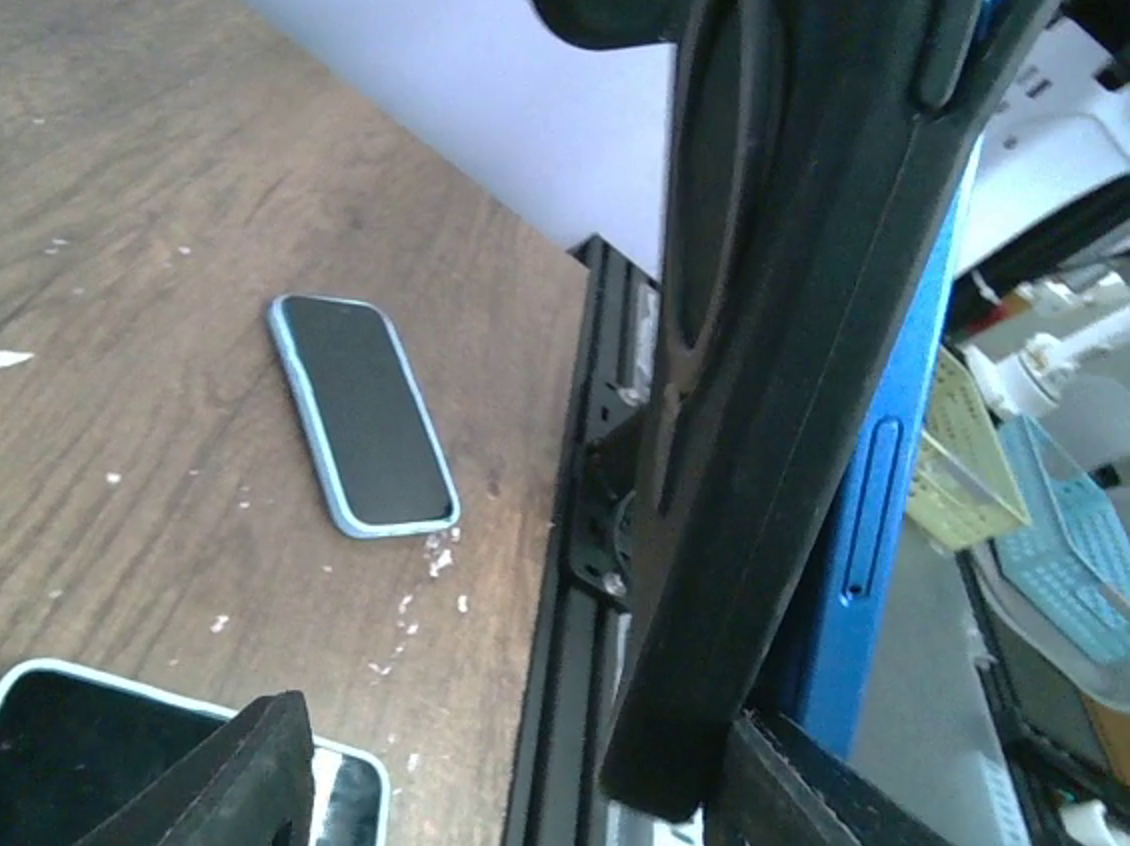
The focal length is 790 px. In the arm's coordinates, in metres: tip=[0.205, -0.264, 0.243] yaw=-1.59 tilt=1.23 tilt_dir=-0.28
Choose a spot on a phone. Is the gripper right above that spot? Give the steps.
Phone: at (381, 467)
Going straight down, the gripper lands at: (503, 740)
Error right in the image ≈ 0.077 m (as if seen from straight overhead; perspective puts the point's pixel left of the landing spot)
Error up in the image ≈ 0.233 m
Image right, in the arm's axes = (cos(yaw), sin(yaw)) = (cos(-1.59), sin(-1.59)) = (-0.019, -1.000)
Image up, in the arm's axes = (-sin(yaw), cos(yaw)) = (1.000, -0.019)
Move = error right * image right + error up * image up = 0.077 * (-0.019, -1.000) + 0.233 * (1.000, -0.019) = (0.232, -0.081) m
Target = tip + move = (0.205, -0.264) + (0.232, -0.081) = (0.437, -0.345) m
Distance to move = sqrt(0.232^2 + (-0.081)^2) = 0.246 m
Lined up (within 0.02 m)? 0.246 >= 0.02, so no
